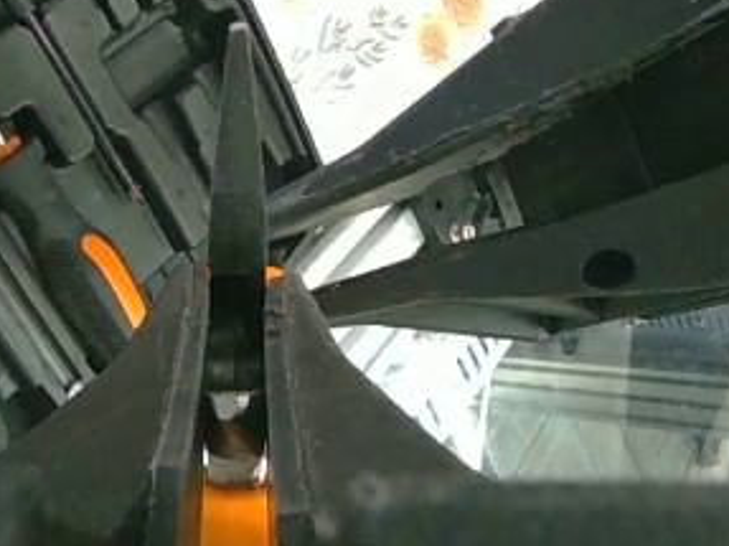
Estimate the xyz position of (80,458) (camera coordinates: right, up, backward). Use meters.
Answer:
(-0.022, -0.014, -0.078)

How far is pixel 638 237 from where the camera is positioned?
0.581 ft

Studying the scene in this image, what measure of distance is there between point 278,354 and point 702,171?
10.4 cm

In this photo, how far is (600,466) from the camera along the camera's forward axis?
0.627 metres

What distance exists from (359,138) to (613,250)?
0.314 m

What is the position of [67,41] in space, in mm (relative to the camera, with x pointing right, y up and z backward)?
(-104, 81, -333)

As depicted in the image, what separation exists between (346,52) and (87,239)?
19.4 centimetres

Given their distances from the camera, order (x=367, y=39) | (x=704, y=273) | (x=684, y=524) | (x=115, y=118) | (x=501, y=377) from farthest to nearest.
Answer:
(x=501, y=377) > (x=367, y=39) > (x=115, y=118) > (x=704, y=273) > (x=684, y=524)

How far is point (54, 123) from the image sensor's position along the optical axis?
1.083 ft

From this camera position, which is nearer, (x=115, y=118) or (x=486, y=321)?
(x=486, y=321)

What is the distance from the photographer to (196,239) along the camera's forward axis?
0.380m

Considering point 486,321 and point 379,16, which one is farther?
point 379,16

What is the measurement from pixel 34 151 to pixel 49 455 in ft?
0.857

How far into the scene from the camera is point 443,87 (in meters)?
0.193

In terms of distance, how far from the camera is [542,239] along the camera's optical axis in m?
0.185

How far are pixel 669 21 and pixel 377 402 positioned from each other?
10.3 centimetres

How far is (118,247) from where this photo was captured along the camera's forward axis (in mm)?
348

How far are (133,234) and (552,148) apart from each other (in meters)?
0.202

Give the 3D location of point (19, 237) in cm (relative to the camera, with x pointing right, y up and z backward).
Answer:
(-11.5, 1.2, -32.0)

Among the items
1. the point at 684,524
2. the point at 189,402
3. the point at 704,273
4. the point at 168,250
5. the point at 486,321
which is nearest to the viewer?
the point at 684,524

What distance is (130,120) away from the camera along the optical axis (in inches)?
13.94

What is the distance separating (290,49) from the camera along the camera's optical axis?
45.0 centimetres
